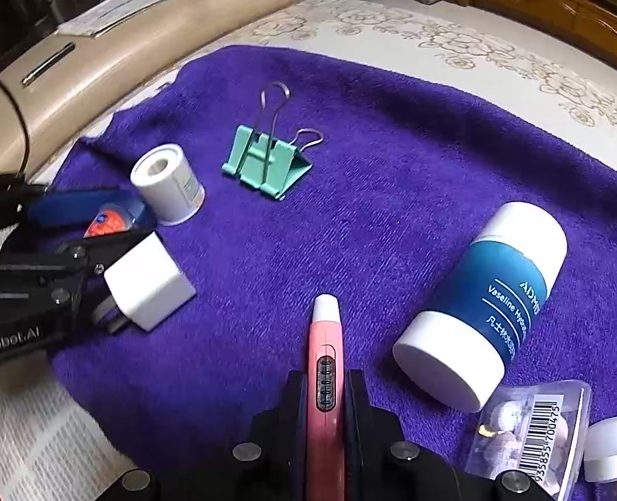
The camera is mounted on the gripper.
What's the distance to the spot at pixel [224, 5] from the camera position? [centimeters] Depth: 32.6cm.
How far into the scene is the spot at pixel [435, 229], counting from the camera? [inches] Approximately 6.1in.
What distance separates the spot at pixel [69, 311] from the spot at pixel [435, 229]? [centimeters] Straight line: 15.4cm.
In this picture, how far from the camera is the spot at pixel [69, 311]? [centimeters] Around 10.7cm.
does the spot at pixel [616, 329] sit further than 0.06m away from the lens yep
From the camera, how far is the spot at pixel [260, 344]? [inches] 5.3in.
